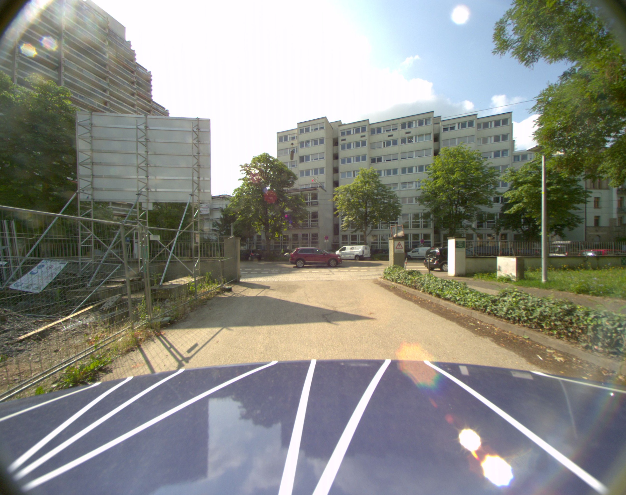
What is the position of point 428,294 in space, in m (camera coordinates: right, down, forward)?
(3.06, 1.19, 5.91)

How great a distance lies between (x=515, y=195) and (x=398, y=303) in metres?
15.8

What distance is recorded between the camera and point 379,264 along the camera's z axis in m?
23.0

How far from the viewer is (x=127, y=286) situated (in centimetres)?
743

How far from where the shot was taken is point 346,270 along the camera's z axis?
17.8 meters

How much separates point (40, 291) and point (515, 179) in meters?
24.7

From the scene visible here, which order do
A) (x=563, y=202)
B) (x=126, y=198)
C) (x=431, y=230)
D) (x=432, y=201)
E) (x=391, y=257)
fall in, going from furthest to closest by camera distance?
(x=431, y=230), (x=432, y=201), (x=391, y=257), (x=563, y=202), (x=126, y=198)

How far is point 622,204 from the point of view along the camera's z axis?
40293 millimetres

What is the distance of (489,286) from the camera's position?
8.83m

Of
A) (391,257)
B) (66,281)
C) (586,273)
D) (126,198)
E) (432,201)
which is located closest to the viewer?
(66,281)

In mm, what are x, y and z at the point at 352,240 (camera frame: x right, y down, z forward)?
(7192, -1784, 41658)

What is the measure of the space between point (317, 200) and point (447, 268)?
26.1 metres

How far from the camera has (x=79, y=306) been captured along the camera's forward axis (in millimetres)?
5950

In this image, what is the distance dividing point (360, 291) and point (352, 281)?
338 cm

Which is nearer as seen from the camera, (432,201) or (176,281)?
(176,281)

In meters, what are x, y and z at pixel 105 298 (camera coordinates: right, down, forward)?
(-6.10, 1.42, 6.44)

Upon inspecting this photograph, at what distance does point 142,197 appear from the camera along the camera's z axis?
8.71 meters

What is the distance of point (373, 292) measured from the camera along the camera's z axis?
832cm

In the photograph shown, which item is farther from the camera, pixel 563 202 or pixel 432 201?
pixel 432 201

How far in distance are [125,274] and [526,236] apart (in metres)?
57.2

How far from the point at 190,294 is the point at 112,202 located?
5323 millimetres

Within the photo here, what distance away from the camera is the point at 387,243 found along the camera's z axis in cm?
4090

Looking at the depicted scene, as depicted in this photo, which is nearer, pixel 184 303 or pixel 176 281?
pixel 184 303
